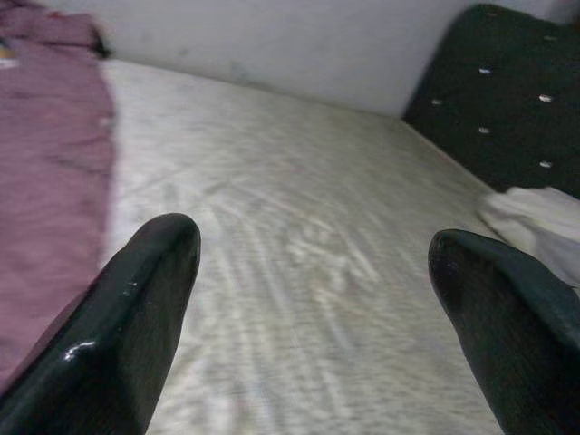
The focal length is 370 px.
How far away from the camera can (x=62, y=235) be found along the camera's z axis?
1.644 feet

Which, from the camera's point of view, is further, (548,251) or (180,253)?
(548,251)

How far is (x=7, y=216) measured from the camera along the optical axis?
19.65 inches

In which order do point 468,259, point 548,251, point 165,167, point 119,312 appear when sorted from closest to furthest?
point 119,312 < point 468,259 < point 165,167 < point 548,251

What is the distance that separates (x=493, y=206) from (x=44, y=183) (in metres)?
1.072

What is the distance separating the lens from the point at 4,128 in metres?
0.652

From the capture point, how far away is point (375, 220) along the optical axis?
877 millimetres

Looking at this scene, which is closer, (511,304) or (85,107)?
(511,304)

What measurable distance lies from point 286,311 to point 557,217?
0.836 metres

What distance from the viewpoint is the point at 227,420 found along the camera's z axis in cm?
40.5

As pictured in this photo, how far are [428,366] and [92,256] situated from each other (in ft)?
1.688

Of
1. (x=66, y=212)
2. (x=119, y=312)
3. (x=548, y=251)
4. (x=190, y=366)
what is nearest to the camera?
(x=119, y=312)

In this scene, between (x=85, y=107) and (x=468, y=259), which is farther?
(x=85, y=107)

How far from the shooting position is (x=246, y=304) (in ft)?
1.786

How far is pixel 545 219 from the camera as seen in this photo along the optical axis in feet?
3.178

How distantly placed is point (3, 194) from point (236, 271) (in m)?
0.354

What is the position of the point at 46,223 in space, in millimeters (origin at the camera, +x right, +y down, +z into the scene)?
(-343, 8, 511)

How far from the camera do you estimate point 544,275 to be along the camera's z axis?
69 millimetres

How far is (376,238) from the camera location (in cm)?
81.4

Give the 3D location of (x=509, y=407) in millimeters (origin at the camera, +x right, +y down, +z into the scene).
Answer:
(41, 36, 70)

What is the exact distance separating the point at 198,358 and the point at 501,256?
0.442m

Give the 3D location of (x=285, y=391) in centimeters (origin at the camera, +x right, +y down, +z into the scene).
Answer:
(-1.0, 21.6, 45.4)

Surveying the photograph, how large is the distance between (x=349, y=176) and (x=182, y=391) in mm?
751
